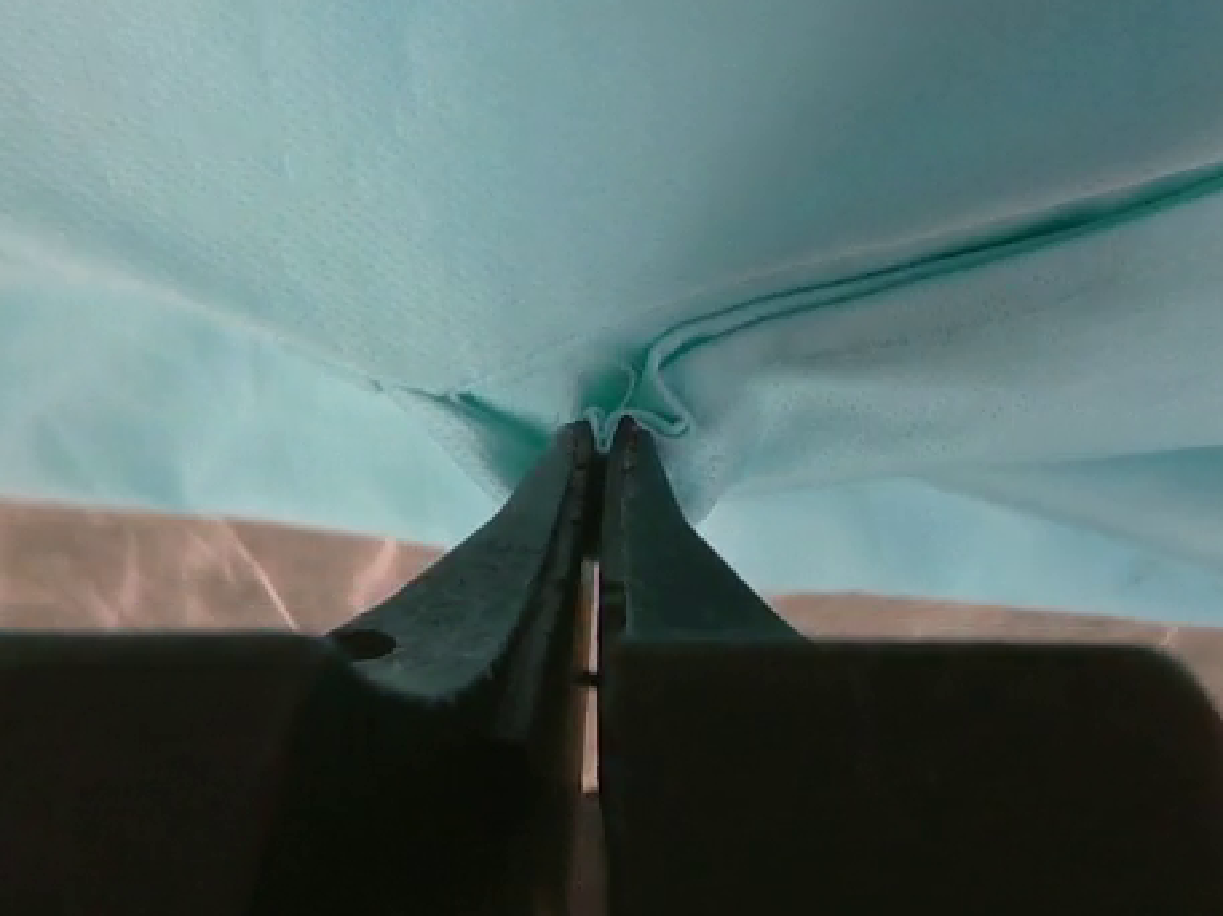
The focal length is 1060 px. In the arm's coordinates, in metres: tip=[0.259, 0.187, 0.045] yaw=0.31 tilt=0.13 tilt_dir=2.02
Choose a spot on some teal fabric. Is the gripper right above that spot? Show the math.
Teal fabric: pixel (921, 97)
Spot straight below the gripper: (612, 346)
Offset right in the picture ≈ 0.044 m
Offset up in the picture ≈ 0.038 m
Picture right, in the arm's axes = (cos(yaw), sin(yaw)) = (cos(0.31), sin(0.31)) = (0.952, 0.305)
Picture up, in the arm's axes = (-sin(yaw), cos(yaw)) = (-0.305, 0.952)
Move = offset right · picture right + offset up · picture up = 0.044 · (0.952, 0.305) + 0.038 · (-0.305, 0.952) = (0.030, 0.050) m
Goal = tip + move = (0.259, 0.187) + (0.030, 0.050) = (0.289, 0.237) m
Length of the move = √(0.030² + 0.050²) = 0.058 m
Lined up (within 0.02 m)? 0.058 ≥ 0.02, so no
